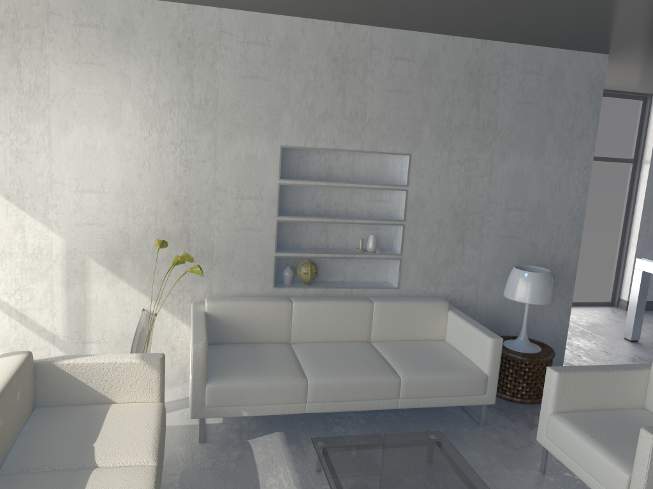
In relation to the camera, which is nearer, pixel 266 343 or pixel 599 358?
pixel 266 343

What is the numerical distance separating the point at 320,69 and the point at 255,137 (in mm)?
627

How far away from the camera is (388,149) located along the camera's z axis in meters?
3.96

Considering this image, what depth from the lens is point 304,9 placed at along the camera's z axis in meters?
3.43

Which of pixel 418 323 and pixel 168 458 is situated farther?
pixel 418 323

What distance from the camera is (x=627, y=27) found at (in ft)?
11.0

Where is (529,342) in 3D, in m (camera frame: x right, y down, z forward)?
(1.46, 0.71, 4.08)

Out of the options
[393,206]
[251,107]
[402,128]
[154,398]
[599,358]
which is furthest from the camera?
[599,358]

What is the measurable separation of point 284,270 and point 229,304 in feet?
1.79

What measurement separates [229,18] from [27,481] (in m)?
2.78

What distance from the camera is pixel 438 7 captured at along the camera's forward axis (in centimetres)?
319

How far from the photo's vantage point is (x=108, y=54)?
136 inches

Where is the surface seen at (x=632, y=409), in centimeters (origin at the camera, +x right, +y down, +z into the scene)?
(169, 91, 312)

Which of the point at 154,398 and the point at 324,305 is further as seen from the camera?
the point at 324,305

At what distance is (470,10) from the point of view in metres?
3.19

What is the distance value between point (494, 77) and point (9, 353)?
347 centimetres

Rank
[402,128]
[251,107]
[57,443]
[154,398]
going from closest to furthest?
[57,443] → [154,398] → [251,107] → [402,128]

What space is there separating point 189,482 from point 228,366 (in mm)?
700

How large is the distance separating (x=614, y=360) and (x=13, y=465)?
15.3 ft

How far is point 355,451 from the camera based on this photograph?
9.35 feet

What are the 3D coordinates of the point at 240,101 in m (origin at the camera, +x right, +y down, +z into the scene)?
(-0.56, -0.93, 3.67)

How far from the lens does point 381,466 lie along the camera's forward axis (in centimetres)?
273

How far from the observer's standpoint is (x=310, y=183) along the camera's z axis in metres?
3.88
